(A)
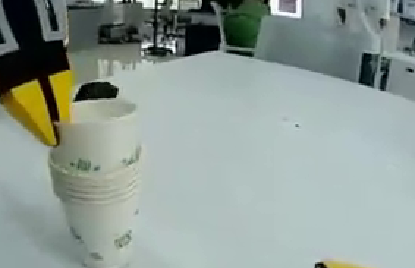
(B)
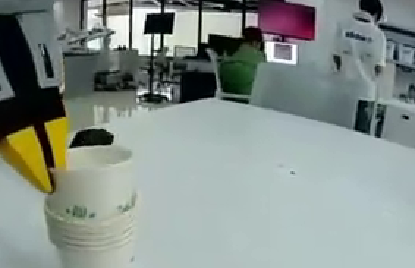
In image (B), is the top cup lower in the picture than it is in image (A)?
Yes
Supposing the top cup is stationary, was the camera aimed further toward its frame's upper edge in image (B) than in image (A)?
Yes
